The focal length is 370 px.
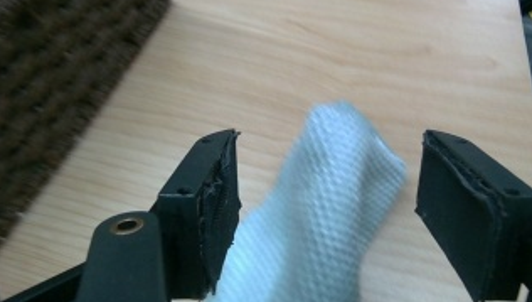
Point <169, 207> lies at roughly 7.1cm from the camera.
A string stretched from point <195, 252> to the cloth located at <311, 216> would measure 7.6cm.
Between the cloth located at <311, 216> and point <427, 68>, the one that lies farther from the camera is point <427, 68>.
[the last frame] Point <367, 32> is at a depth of 24.1cm.
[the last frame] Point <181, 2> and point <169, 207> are 23.2cm apart.
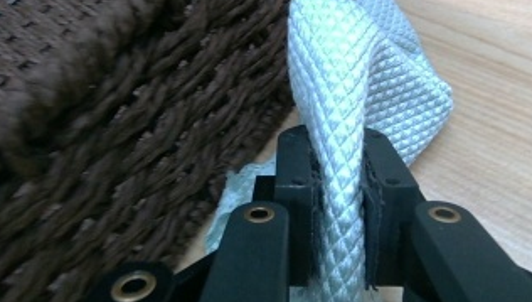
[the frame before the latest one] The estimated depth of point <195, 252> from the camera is 7.3cm.
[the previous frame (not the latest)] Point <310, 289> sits 13.3cm from the camera.
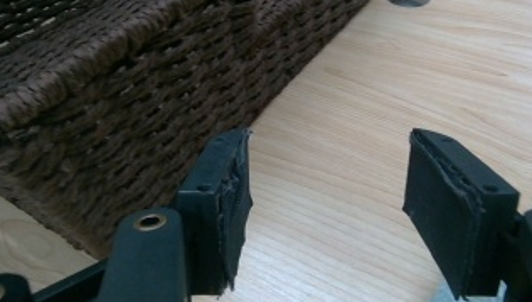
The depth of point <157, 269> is 5.9cm.
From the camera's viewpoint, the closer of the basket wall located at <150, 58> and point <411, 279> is the basket wall located at <150, 58>.
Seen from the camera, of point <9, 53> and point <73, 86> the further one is point <9, 53>.
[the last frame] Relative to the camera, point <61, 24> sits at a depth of 37.9cm.
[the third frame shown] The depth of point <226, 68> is 21.8cm.
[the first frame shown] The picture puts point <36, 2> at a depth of 15.8cm.
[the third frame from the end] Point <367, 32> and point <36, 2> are 18.6cm apart.
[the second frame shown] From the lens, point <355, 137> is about 8.4cm away.
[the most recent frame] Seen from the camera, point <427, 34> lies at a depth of 33.2cm.
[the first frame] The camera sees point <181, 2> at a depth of 26.6cm.
